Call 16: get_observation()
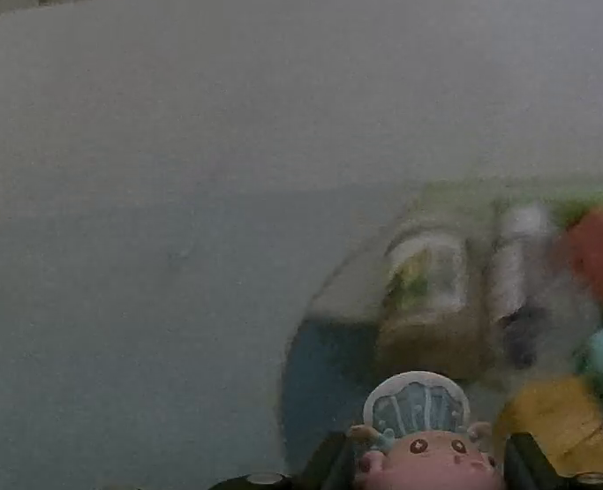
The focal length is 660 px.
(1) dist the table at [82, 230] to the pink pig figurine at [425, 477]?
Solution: About 0.239 m.
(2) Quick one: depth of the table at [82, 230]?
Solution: About 0.309 m.
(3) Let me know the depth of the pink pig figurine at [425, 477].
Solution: About 0.115 m.
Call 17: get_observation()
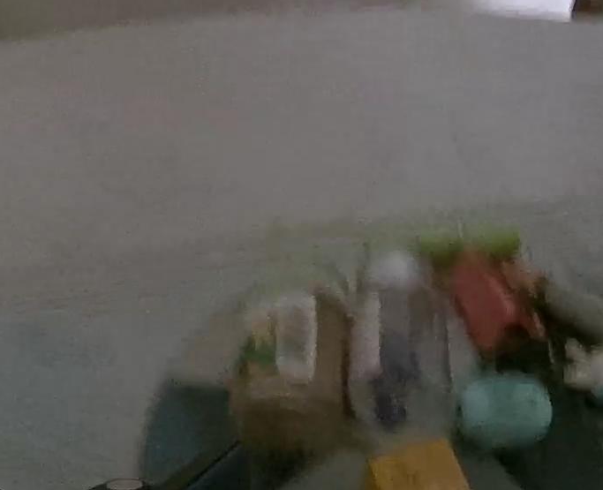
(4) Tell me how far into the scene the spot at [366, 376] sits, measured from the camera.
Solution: About 0.253 m.
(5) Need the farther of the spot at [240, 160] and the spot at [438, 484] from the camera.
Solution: The spot at [240, 160].
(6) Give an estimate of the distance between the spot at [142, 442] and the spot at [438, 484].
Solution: About 0.113 m.
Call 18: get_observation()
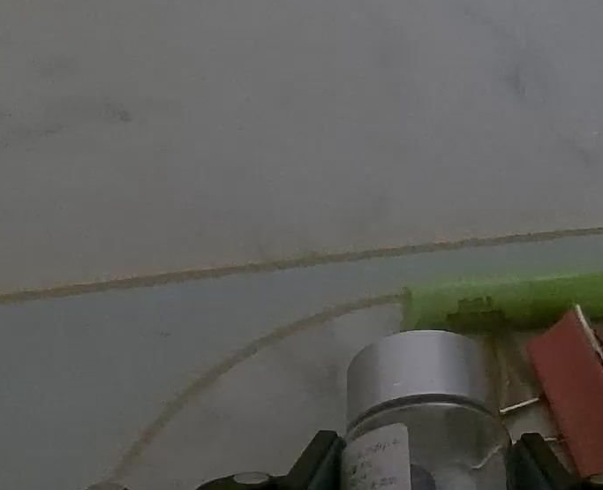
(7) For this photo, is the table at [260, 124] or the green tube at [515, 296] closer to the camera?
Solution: The green tube.
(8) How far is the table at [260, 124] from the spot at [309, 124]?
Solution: About 0.019 m.
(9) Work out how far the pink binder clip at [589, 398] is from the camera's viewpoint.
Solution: About 0.174 m.
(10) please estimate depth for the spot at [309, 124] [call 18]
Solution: About 0.256 m.
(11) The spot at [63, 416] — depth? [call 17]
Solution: About 0.248 m.
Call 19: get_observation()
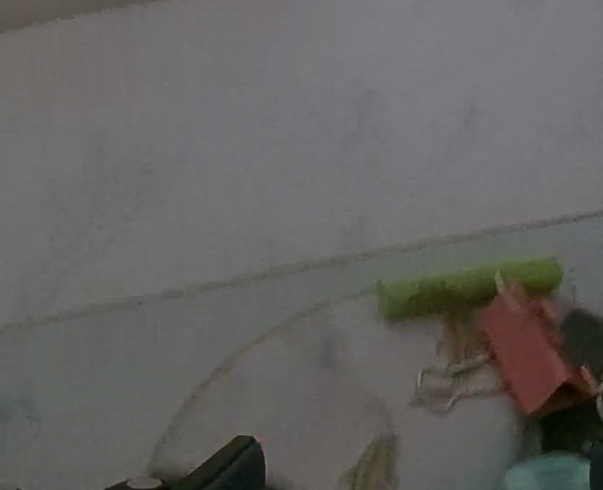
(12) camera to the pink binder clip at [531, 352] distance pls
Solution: About 0.228 m.
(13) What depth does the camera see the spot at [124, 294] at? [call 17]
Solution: About 0.302 m.
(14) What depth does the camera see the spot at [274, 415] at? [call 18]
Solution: About 0.179 m.
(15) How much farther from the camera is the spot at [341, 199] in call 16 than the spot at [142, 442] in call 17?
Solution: 0.097 m.
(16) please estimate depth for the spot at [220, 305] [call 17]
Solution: About 0.298 m.
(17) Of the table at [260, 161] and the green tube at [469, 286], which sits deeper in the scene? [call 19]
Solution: The table.
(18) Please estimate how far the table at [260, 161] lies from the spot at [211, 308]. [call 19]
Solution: About 0.098 m.
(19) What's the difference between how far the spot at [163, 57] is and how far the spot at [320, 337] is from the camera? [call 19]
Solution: About 0.161 m.
